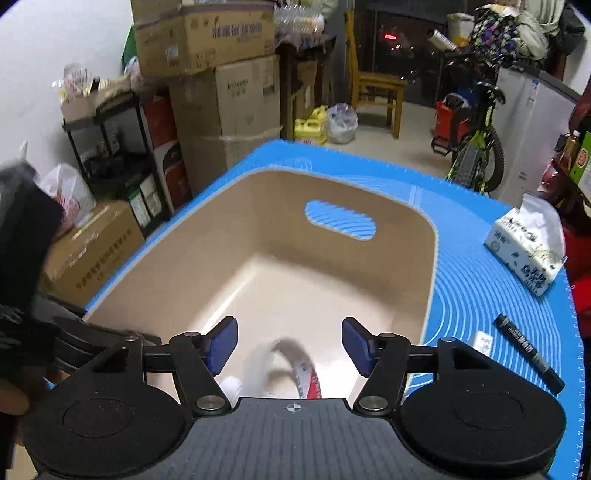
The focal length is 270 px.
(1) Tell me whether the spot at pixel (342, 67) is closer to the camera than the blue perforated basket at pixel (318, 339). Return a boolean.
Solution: I don't see the blue perforated basket anywhere in the frame.
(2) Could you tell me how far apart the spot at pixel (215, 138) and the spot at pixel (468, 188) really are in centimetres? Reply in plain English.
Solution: It comes to 81.2 cm.
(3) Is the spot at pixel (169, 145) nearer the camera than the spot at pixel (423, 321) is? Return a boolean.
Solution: false
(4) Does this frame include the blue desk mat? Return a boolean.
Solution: true
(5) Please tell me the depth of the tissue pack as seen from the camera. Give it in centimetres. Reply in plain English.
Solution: That's 30.1 cm.
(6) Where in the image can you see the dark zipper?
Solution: I'd need a view that shows the dark zipper, and this one doesn't.
